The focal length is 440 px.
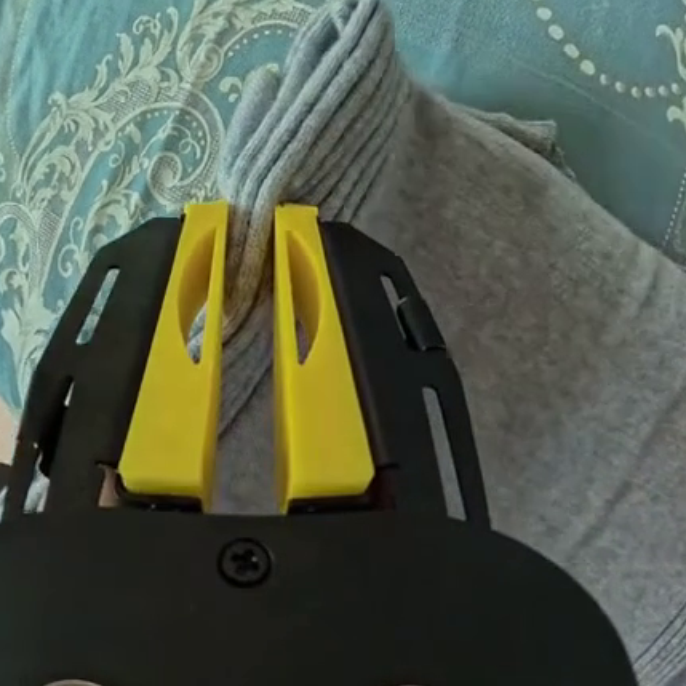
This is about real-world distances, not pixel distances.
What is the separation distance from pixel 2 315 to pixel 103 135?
0.179 m

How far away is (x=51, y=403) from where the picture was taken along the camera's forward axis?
0.066 metres

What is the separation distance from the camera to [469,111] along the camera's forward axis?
9.22 inches

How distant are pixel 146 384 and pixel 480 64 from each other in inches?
10.63

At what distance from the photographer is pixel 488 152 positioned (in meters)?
0.218

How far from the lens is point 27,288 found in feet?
0.975

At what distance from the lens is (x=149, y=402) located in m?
0.070

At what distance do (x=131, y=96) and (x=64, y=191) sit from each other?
0.300 feet

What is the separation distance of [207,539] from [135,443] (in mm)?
21

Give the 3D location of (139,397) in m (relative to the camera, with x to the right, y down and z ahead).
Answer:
(-0.033, 0.010, 0.070)

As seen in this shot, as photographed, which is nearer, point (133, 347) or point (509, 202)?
point (133, 347)

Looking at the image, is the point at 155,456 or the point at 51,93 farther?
the point at 51,93

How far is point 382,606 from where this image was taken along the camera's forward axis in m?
0.053

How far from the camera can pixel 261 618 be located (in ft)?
0.162

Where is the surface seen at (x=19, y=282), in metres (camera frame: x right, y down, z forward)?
(-0.258, -0.036, 0.297)

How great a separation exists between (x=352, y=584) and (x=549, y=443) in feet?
0.721

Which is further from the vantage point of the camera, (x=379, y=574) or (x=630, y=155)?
(x=630, y=155)

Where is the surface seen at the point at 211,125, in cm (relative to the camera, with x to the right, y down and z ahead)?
(-8.5, -14.2, 26.2)

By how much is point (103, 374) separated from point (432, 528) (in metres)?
0.057

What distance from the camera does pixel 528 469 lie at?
242mm

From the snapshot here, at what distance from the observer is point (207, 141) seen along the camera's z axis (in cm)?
26.4
